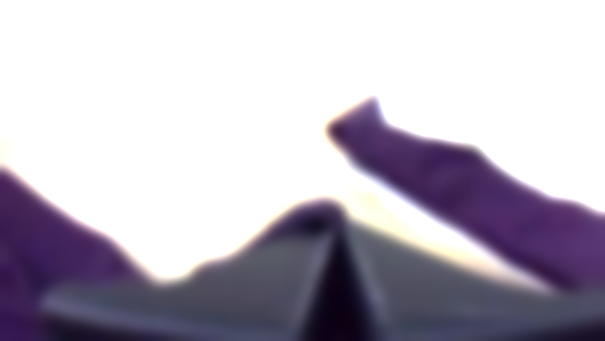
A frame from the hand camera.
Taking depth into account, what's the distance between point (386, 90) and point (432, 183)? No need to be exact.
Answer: roughly 84 millimeters
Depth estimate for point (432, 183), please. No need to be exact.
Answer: roughly 331 millimeters
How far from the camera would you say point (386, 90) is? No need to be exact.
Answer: roughly 334 millimeters
